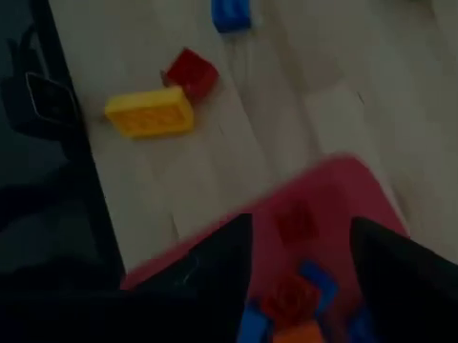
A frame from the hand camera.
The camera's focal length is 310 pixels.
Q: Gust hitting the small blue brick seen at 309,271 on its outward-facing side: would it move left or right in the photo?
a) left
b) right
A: a
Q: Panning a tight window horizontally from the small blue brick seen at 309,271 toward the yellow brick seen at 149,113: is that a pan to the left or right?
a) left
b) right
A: a
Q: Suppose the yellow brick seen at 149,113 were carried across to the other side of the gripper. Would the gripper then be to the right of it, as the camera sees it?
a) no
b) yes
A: a
